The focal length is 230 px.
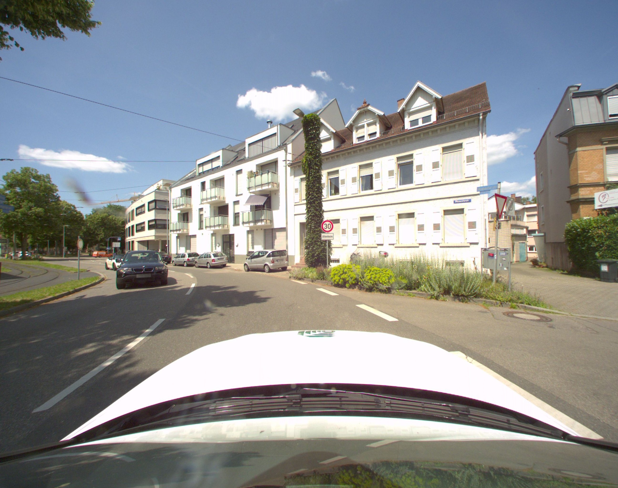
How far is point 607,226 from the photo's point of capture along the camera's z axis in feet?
32.3

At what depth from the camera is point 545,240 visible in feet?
68.3

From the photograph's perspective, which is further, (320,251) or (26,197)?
(26,197)

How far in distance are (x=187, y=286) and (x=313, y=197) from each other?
23.7ft

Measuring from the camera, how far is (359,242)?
16088 millimetres

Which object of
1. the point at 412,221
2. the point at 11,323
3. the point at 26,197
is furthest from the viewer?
the point at 26,197

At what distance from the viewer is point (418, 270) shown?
8.13 metres

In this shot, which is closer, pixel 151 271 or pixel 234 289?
pixel 234 289

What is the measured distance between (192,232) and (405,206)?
25239mm

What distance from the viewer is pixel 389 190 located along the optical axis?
14.9 metres

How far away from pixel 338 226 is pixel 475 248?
8432mm

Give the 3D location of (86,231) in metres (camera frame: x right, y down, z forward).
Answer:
(-74.55, -3.63, 75.89)

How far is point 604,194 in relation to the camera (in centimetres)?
1060

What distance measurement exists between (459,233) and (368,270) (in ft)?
24.5

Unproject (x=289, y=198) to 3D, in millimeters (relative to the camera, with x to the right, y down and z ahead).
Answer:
(-2008, -3658, 19567)

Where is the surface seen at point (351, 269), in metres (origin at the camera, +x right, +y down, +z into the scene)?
(1.48, 1.04, 9.01)

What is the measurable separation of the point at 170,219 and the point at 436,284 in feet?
114

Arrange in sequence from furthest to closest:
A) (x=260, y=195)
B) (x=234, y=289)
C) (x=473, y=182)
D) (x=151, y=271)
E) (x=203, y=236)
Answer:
(x=203, y=236), (x=260, y=195), (x=473, y=182), (x=151, y=271), (x=234, y=289)

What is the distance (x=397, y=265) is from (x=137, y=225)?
4830cm

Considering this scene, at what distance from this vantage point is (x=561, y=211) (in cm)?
1556

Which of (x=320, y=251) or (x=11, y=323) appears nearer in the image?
(x=11, y=323)

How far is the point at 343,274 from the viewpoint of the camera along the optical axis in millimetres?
9023

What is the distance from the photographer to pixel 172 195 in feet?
104
